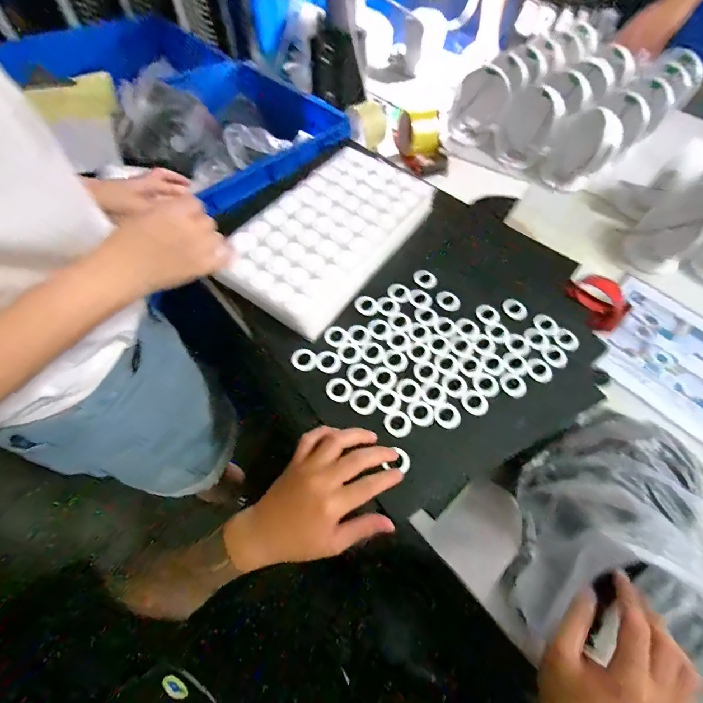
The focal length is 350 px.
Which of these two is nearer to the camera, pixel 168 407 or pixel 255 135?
pixel 168 407

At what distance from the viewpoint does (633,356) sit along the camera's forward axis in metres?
0.54

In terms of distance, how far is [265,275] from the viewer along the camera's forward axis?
17.93 inches

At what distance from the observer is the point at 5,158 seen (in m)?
0.29

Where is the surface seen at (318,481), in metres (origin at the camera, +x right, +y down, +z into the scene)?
(-0.032, 0.125, 0.341)

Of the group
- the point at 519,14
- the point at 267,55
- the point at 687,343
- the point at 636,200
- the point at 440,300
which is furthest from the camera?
the point at 267,55

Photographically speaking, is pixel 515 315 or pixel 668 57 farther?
pixel 668 57

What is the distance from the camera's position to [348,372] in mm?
434

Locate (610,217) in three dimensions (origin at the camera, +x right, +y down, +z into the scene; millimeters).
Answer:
(508, -262, 694)

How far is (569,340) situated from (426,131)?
508 mm

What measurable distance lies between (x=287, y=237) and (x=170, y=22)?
4.335ft

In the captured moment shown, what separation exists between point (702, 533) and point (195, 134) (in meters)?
0.95

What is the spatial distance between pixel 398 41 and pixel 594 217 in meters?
0.91

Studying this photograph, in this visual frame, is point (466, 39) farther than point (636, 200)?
Yes

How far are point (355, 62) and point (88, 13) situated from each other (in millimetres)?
890

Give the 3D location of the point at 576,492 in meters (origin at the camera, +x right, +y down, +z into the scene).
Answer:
(0.219, 0.137, 0.345)

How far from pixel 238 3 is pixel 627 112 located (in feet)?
4.34

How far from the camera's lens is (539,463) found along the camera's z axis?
39.2 centimetres

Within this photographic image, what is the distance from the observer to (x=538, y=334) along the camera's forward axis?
47.0cm

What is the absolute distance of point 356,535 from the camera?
0.34 metres

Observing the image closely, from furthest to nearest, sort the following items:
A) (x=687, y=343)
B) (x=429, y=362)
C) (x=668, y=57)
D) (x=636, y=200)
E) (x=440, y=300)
1. (x=668, y=57)
2. (x=636, y=200)
3. (x=687, y=343)
4. (x=440, y=300)
5. (x=429, y=362)

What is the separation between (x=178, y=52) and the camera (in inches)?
49.62

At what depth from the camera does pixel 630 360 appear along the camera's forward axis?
541 millimetres
